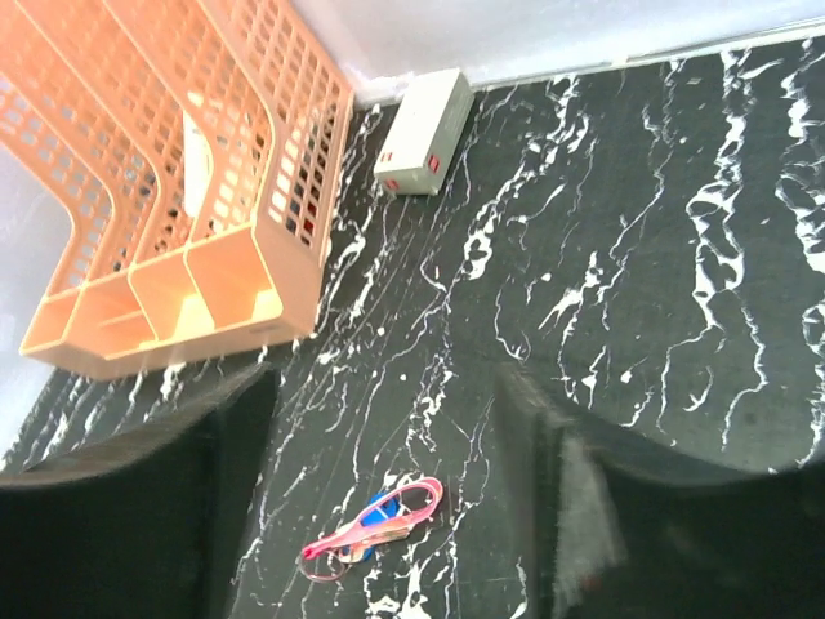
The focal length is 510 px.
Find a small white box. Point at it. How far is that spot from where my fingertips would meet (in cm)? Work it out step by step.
Where the fingertips would meet: at (385, 371), depth ~ 14.9 cm
Small white box: at (426, 132), depth ~ 43.8 cm
Forward = object depth - fingertip depth = 43.8 - 14.9 = 28.9 cm
Right of the fingertips ~ 1.9 cm
Down from the fingertips ~ -17.4 cm
Total distance = sqrt(forward**2 + right**2 + down**2) = sqrt(28.9**2 + 1.9**2 + (-17.4)**2) = 33.8 cm
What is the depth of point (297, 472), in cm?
38.8
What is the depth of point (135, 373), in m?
0.56
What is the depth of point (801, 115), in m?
0.31
